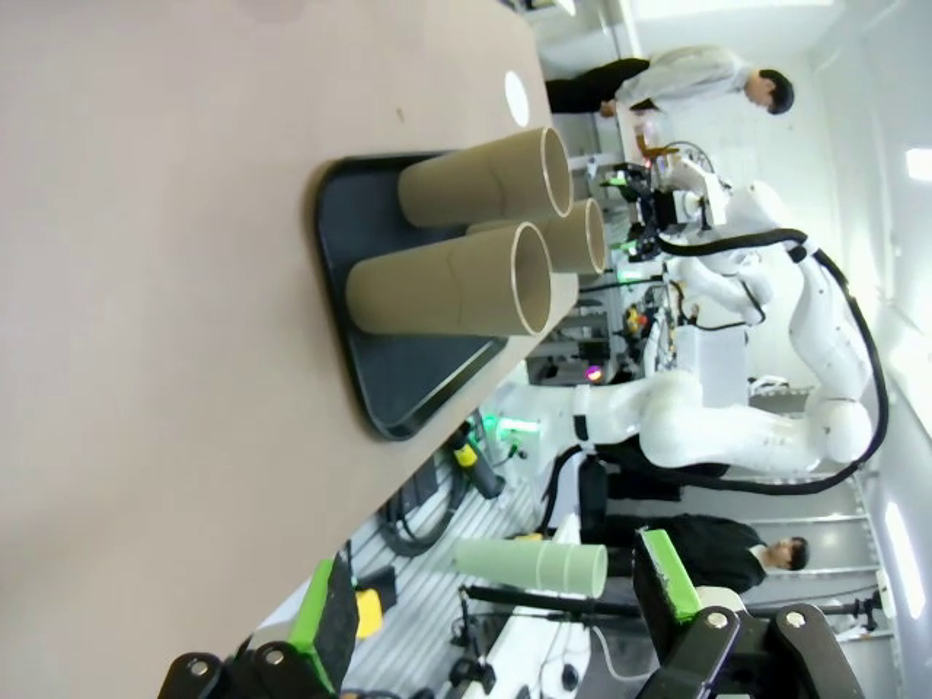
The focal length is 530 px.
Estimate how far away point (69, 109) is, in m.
0.215
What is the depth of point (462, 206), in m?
0.484
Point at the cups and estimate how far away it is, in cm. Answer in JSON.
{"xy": [453, 277], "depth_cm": 38.1}
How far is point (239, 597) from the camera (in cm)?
32.2
